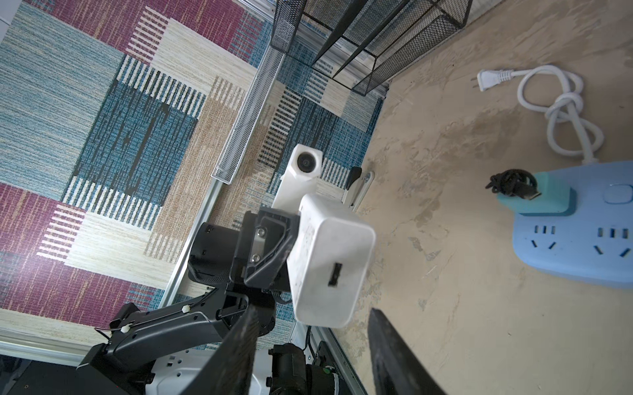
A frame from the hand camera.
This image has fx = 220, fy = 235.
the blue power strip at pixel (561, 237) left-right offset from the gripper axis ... 9.2 inches to the right
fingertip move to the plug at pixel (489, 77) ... 11.2 inches to the right, 3.3 inches up and 13.0 inches forward
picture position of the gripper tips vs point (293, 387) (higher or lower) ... higher
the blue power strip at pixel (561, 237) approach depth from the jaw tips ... 4.1 inches
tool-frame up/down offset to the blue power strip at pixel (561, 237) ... 1.5 inches down
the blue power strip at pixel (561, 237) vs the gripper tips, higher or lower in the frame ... higher
